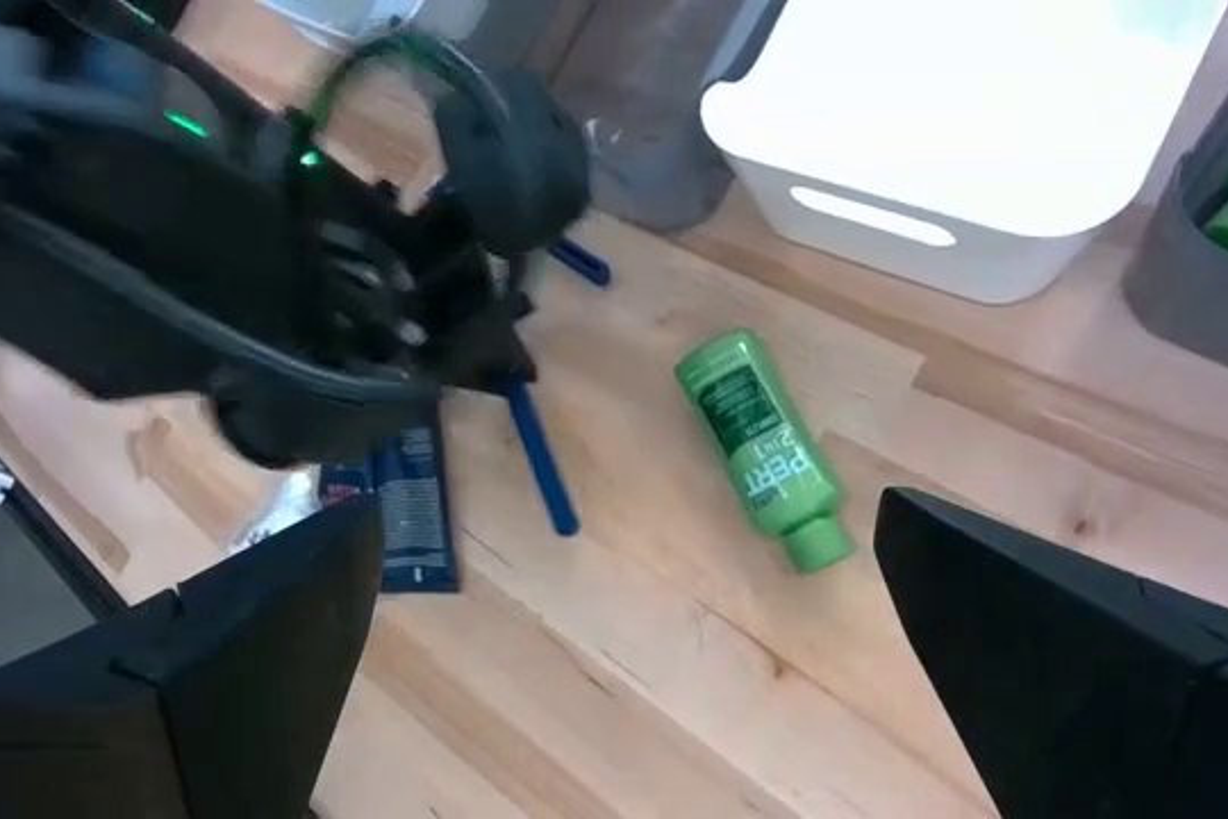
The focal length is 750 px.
**Question:** What's the span of the loose bright green bottle located at (758, 447) along its longest direction, in cm?
**Answer:** 9.8 centimetres.

**Question:** Let's figure out how wide the loose bright green bottle located at (758, 447) is. [cm]
**Answer:** 3.4 centimetres.

**Question:** What's the depth of the loose bright green bottle located at (758, 447) in this frame, in cm?
**Answer:** 28.6 centimetres.

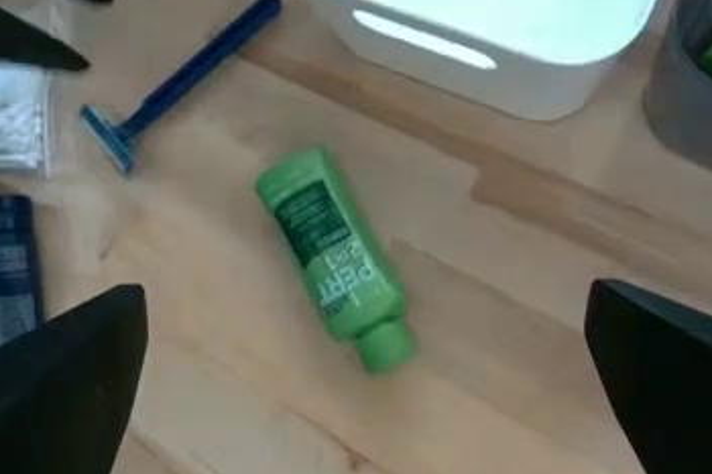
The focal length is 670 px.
**Question:** What's the span of the loose green bottle located at (334, 257) along its longest direction, in cm?
**Answer:** 9.8 centimetres.

**Question:** Let's figure out how wide the loose green bottle located at (334, 257) is. [cm]
**Answer:** 3.4 centimetres.

**Question:** What's the depth of the loose green bottle located at (334, 257) in this frame, in cm?
**Answer:** 27.2 centimetres.

